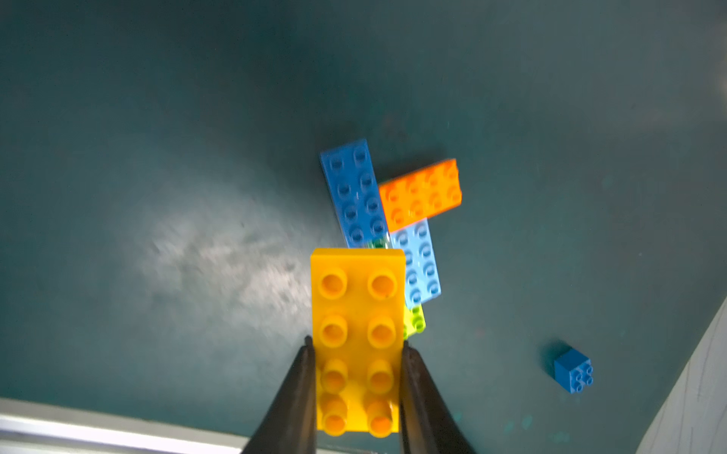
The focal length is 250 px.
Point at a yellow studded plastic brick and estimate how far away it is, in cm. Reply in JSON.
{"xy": [357, 278], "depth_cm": 8.5}
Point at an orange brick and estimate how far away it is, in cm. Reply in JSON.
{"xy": [425, 193], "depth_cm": 18.5}
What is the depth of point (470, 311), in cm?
24.5
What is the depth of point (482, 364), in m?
0.265
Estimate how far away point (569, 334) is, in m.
0.297
